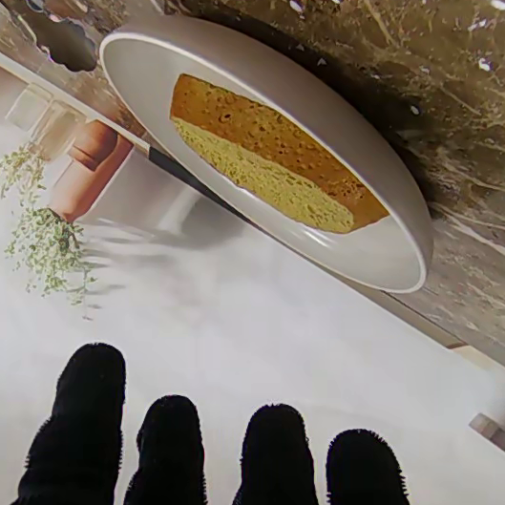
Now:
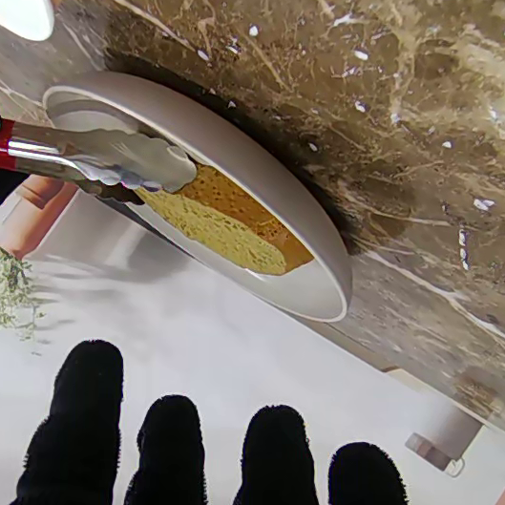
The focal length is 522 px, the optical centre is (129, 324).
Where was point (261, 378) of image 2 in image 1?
[312, 351]
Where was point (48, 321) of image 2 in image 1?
[98, 285]
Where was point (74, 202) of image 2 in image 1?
[127, 164]
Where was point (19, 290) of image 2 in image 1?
[70, 254]
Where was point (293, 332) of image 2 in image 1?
[354, 304]
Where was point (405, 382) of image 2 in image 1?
[473, 360]
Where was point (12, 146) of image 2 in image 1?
moved
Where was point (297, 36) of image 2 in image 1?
out of view
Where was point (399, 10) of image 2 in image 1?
out of view
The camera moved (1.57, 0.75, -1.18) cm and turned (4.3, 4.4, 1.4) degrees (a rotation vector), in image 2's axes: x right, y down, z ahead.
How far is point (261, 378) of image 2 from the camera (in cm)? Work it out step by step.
In image 1: (312, 351)
Lens distortion: small
With the camera's turn undone = (312, 351) rotated by (-4.3, -4.4, -1.4) degrees = (270, 385)
Parallax in x = 270 - 261 = 9 px, too small to triangulate
Depth by eye ≈ 69.4 cm
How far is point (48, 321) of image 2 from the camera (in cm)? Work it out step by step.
In image 1: (98, 285)
Lens distortion: small
With the camera's turn undone = (98, 285) rotated by (-4.3, -4.4, -1.4) degrees = (57, 325)
Parallax in x = 57 - 48 = 9 px, too small to triangulate
Depth by eye ≈ 81.6 cm
